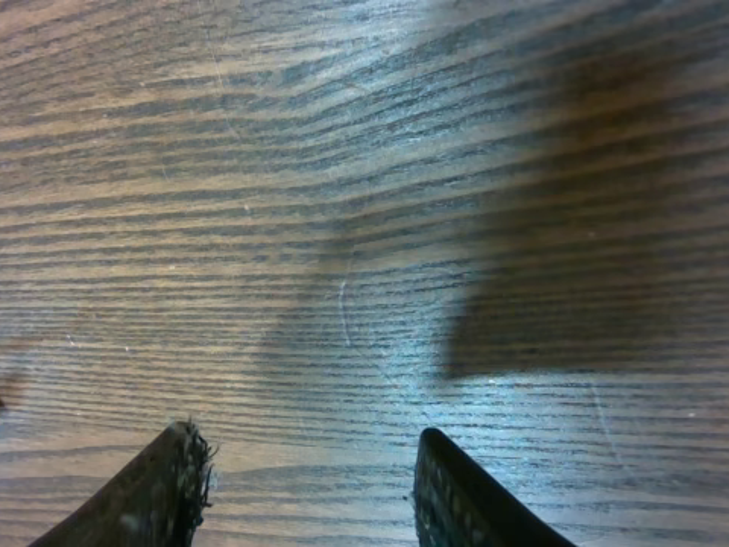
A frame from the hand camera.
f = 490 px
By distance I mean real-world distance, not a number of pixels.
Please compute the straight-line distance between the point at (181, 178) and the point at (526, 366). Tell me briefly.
Estimated: 0.084 meters.
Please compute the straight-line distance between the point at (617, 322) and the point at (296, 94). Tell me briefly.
Estimated: 0.073 meters.
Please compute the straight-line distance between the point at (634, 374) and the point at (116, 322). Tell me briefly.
Estimated: 0.123 meters.
